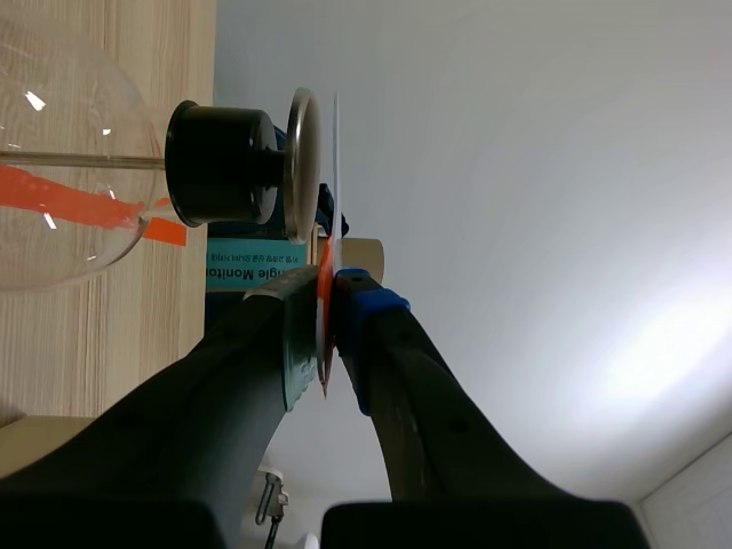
Less than 30 cm between the lens and the stopper at [223, 162]?
Options: No | Yes
-> Yes
Could you figure out which of the metal disc at [303, 161] and the surface at [550, 435] is farther away?
Options: the metal disc at [303, 161] | the surface at [550, 435]
-> the surface at [550, 435]
From the camera, how far is the surface at [277, 466]?
Options: 886.8 cm | 425.3 cm | 1849.1 cm | 203.9 cm
-> 203.9 cm
